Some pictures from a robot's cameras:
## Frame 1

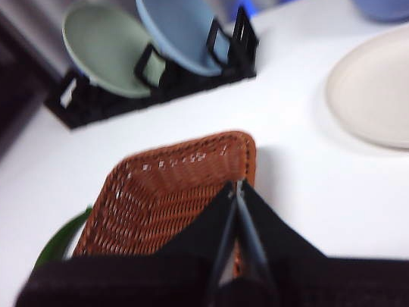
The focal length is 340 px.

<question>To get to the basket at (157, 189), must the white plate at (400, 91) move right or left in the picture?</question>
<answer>left</answer>
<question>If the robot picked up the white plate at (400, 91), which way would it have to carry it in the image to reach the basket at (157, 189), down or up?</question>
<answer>down</answer>
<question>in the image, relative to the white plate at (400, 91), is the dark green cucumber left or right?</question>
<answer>left</answer>
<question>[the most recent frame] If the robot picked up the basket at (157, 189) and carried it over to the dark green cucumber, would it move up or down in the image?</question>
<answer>down</answer>
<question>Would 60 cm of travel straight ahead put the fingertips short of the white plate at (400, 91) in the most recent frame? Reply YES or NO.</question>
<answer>NO</answer>
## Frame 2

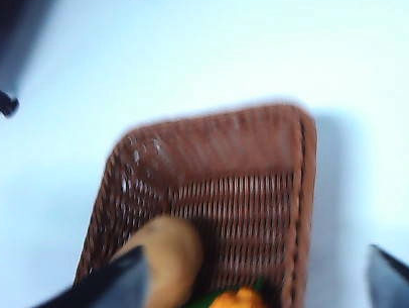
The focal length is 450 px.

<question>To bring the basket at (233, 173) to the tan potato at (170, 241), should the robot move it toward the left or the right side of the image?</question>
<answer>left</answer>
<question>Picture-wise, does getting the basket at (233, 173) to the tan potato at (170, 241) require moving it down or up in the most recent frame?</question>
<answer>down</answer>
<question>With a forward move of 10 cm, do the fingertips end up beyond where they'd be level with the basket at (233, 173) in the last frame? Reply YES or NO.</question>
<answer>NO</answer>
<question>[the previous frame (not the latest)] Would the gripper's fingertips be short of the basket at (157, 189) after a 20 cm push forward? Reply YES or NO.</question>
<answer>YES</answer>
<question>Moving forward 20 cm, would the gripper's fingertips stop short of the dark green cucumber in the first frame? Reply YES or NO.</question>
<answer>YES</answer>
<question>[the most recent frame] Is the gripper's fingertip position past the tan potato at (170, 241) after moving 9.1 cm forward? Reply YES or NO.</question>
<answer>NO</answer>
